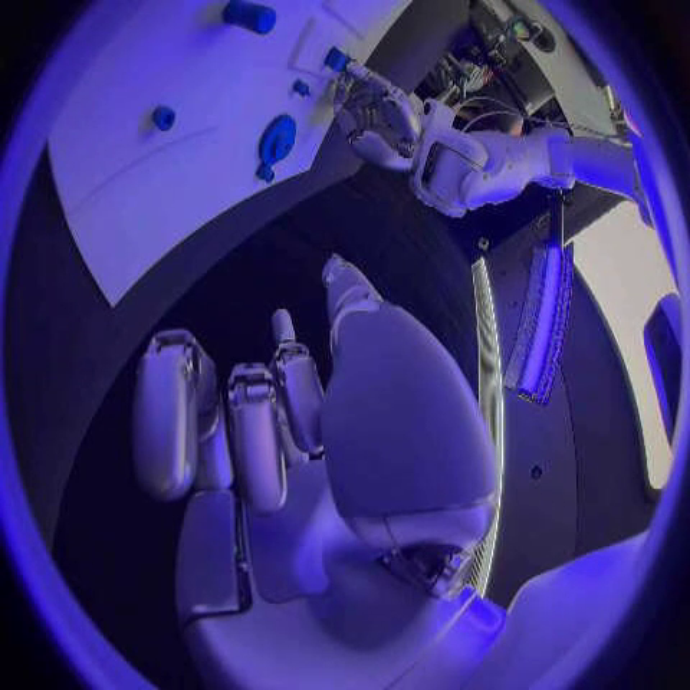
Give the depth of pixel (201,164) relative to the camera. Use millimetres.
133 mm
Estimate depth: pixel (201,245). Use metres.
0.233 m
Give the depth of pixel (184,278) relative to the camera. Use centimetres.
23.9 cm
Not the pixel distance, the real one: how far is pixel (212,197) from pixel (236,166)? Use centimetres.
4.3 cm
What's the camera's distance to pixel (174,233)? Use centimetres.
16.0 cm
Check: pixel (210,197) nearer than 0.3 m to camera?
Yes
